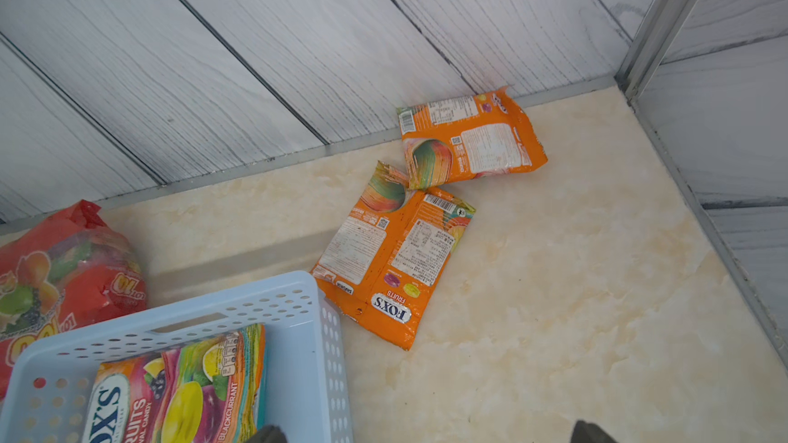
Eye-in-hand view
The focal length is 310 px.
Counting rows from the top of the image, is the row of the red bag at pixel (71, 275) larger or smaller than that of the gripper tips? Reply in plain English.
The row number is smaller for the red bag at pixel (71, 275).
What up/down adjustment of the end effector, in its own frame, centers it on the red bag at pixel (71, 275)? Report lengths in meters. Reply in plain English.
For the arm to point straight at the red bag at pixel (71, 275), its up/down shift in the tool frame is 0.063 m down.
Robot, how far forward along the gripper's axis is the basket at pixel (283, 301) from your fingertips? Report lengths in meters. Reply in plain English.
The remaining forward travel before the fingers are even with the basket at pixel (283, 301) is 0.169 m.
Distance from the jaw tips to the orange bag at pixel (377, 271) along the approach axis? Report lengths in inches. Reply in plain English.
Along where the gripper points, the separation between its tips and the orange bag at pixel (377, 271) is 8.8 in.
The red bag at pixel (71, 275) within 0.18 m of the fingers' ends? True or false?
False
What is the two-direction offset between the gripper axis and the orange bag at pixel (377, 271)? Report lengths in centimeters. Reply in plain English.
To center the orange bag at pixel (377, 271) on the tool axis, the gripper moves 5.9 cm to the left and 7.3 cm down.
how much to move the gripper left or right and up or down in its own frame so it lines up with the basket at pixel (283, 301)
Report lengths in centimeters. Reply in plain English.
The sideways and vertical offset from the gripper's axis to the basket at pixel (283, 301) is 13.6 cm to the left and 7.2 cm down.
